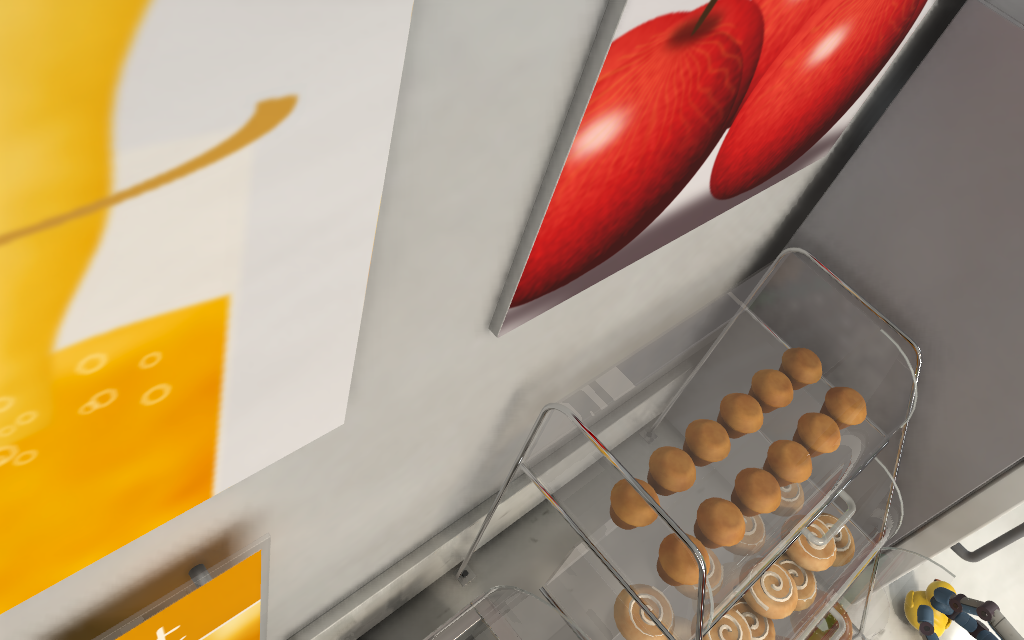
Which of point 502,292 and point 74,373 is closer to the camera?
point 74,373

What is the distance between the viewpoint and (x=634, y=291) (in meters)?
0.844

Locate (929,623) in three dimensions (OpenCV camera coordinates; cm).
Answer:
(50.4, 36.7, 95.9)

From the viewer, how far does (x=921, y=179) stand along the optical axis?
90.7 centimetres

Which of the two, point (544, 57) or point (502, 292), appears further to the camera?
point (502, 292)

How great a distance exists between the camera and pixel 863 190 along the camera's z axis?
963 millimetres

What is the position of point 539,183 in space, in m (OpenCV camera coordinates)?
(0.018, -0.090, 0.521)

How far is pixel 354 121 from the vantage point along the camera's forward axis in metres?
0.339

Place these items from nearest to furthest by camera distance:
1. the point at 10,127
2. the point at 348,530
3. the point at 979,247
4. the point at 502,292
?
the point at 10,127 → the point at 502,292 → the point at 348,530 → the point at 979,247

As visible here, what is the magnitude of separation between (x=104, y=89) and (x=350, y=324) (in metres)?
0.227

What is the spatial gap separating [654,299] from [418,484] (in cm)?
34.1

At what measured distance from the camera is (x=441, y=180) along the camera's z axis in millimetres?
440

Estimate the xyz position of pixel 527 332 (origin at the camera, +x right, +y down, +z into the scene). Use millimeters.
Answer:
(14, 11, 712)

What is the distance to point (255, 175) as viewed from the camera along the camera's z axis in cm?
32.2

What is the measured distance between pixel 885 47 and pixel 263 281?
67.6cm

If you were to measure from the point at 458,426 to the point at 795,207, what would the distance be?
1.917 feet

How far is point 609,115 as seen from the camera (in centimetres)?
49.1

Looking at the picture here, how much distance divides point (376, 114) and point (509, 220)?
19.5 centimetres

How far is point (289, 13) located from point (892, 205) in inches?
33.57

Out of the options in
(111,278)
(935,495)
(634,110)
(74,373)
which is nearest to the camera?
(111,278)

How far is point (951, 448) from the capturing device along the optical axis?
3.330 feet

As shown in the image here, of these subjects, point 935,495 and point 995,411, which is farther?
point 935,495

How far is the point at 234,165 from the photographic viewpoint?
1.019ft
